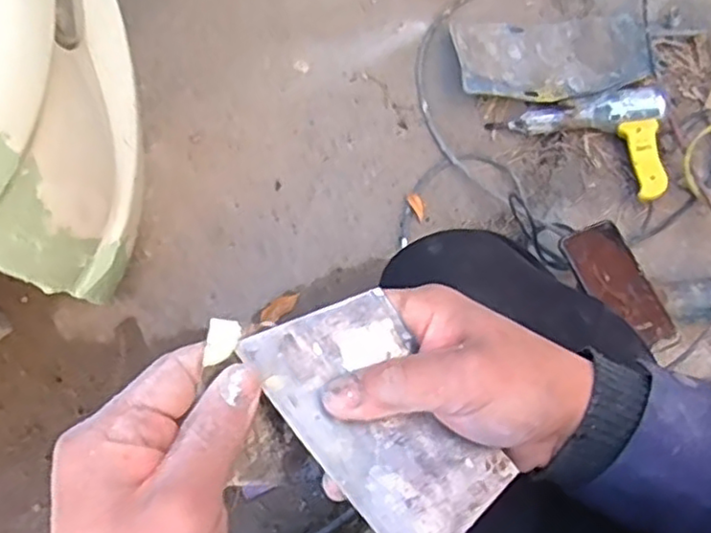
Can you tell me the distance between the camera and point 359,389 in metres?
0.311

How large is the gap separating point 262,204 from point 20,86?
56.1cm

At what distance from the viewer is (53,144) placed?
0.422 m

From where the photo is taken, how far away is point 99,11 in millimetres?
557

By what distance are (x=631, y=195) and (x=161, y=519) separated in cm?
77.9

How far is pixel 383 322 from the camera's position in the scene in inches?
13.19

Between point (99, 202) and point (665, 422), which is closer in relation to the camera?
point (665, 422)

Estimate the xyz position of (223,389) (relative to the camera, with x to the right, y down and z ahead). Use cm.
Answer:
(-5.7, 5.4, 30.3)

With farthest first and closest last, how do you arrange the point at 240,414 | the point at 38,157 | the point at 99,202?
the point at 99,202 → the point at 38,157 → the point at 240,414

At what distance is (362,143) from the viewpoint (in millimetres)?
962

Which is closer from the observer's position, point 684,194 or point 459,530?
point 459,530

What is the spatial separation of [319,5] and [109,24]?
0.525 m

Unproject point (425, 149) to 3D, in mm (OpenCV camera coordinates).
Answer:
(103, -166, 956)

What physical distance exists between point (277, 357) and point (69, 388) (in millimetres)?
648

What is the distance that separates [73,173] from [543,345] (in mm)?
309

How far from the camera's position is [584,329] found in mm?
488

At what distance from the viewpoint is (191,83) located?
98.8cm

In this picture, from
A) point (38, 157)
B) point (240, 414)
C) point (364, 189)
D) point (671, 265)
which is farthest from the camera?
point (364, 189)

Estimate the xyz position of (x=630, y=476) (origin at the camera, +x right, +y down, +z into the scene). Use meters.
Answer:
(0.138, 0.105, 0.328)

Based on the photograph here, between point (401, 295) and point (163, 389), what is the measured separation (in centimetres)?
11.9

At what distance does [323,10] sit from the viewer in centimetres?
101.8

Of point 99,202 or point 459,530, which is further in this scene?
point 99,202

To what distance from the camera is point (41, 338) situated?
0.890 m
